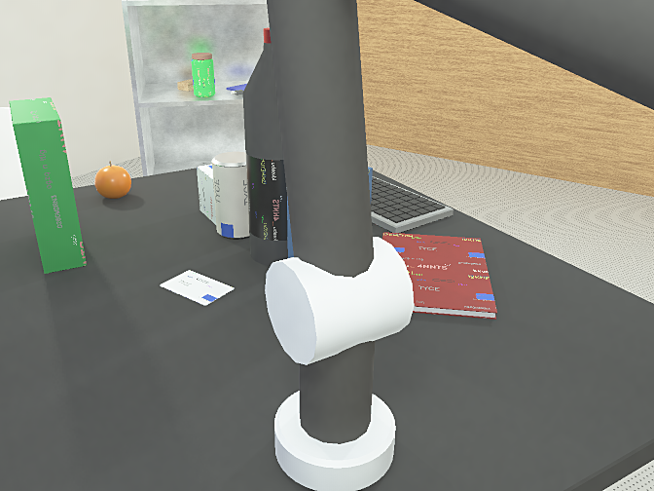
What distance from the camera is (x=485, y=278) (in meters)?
0.803

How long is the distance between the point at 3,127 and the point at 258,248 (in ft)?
4.963

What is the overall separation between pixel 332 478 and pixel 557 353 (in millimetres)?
320

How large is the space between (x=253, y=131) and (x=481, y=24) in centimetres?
52.9

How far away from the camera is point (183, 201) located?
1.068 metres

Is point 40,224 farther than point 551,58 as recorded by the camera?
Yes

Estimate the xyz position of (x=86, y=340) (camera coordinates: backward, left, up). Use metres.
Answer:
(-0.676, 0.273, -0.108)

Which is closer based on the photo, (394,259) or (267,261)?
(394,259)

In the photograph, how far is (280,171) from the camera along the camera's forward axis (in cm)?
78.6

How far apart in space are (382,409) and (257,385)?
0.144 metres

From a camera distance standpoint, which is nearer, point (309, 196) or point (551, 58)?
point (551, 58)

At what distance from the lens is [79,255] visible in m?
0.829

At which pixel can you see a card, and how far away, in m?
(197,287), 0.786 m

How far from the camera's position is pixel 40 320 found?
712 millimetres

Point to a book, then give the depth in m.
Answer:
(446, 274), 0.812 m

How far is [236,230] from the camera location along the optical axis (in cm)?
91.4

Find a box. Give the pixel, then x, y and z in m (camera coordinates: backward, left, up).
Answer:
(48, 183), at (-0.773, 0.362, 0.080)

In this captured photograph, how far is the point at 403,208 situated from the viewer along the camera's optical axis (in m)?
1.000

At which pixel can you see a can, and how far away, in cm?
[231,195], 88.9 cm

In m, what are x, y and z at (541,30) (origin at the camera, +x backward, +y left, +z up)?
(-0.240, -0.084, 0.084)

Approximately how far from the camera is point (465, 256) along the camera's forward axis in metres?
0.860
